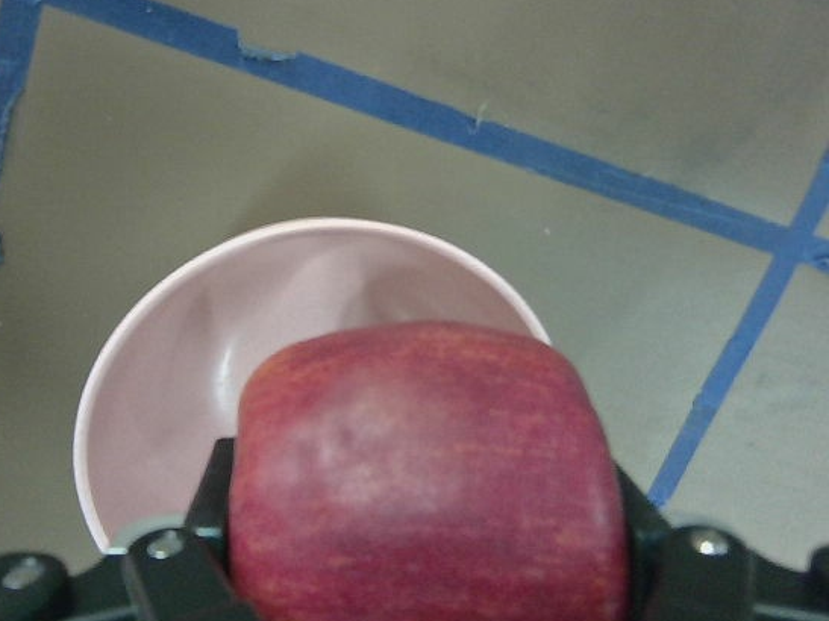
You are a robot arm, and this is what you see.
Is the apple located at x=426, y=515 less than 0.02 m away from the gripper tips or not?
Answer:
no
